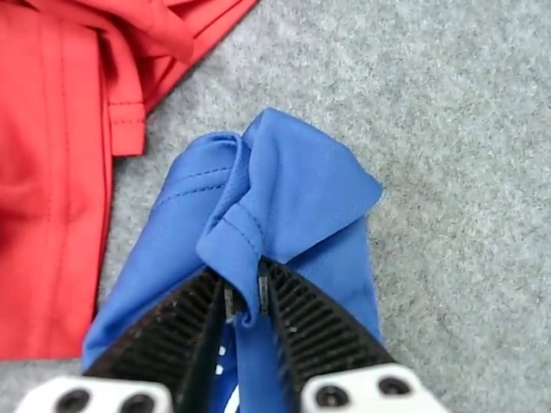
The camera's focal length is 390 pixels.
**please estimate depth for pixel (441, 131)
Answer in cm.**
18.5 centimeters

**If I'm looking through this camera, how far away is pixel (539, 35)? Answer in cm.**
20.4 centimeters

**Of pixel (164, 279) and pixel (394, 216), which one is farther from the camera?**
pixel (394, 216)

**Distance from pixel (441, 131) to pixel (539, 35)? Answer in cm.**
8.3 centimeters

**Pixel (299, 389) nearer to the lens than pixel (67, 147)? Yes or no?**
yes

**camera to pixel (204, 89) distance pls
Answer in cm.**
16.0 centimeters

**how far apart pixel (67, 147) and pixel (394, 216)
Answer in cm.**
13.5 centimeters

